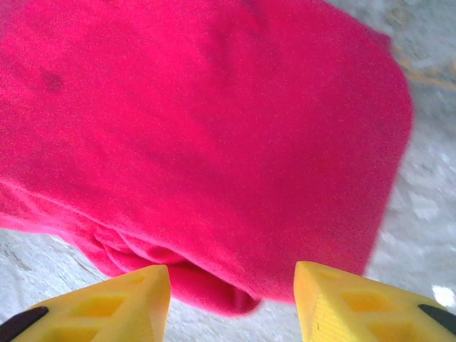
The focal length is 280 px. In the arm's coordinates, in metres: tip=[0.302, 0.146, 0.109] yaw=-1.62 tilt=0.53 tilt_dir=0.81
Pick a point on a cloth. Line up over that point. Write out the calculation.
Cloth: at (221, 140)
Going straight down, the gripper lands at: (276, 226)
Gap right in the image ≈ -0.035 m
Gap up in the image ≈ 0.046 m
Image right, in the arm's axes = (cos(yaw), sin(yaw)) = (cos(-1.62), sin(-1.62)) = (-0.049, -0.999)
Image up, in the arm's axes = (-sin(yaw), cos(yaw)) = (0.999, -0.049)
Move = gap right × image right + gap up × image up = -0.035 × (-0.049, -0.999) + 0.046 × (0.999, -0.049) = (0.048, 0.033) m
Target = tip + move = (0.302, 0.146) + (0.048, 0.033) = (0.350, 0.179) m
Distance to move = √(0.048² + 0.033²) = 0.058 m
Lined up before moving (within 0.02 m)? 0.058 ≥ 0.02, so no
